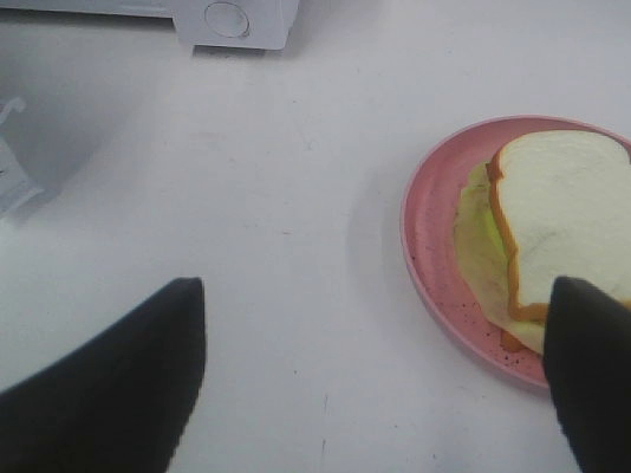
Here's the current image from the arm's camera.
[request] Tell me if the flush round button at [227, 18] would slide into a 70 mm opening without touching the sides.
[reply] Yes.
[request] If you measured from the camera, would the sandwich at [560, 203] or the flush round button at [227, 18] be closer?
[reply] The sandwich.
[request] Can you tell how far the round pink plate at [429, 207] is from the camera, in mm?
[reply] Approximately 421 mm.
